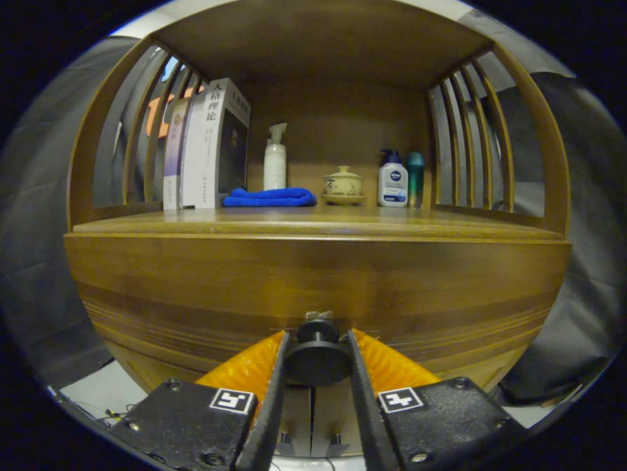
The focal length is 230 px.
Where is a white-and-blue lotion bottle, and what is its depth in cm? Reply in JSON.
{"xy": [393, 180], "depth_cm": 42.7}
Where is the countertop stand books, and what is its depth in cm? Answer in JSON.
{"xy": [205, 147], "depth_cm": 28.9}
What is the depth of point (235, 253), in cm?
12.3
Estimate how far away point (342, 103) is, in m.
0.420
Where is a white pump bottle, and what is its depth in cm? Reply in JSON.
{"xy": [275, 162], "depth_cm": 41.4}
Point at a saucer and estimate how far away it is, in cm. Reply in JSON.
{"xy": [343, 201], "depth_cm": 39.9}
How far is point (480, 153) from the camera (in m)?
0.286
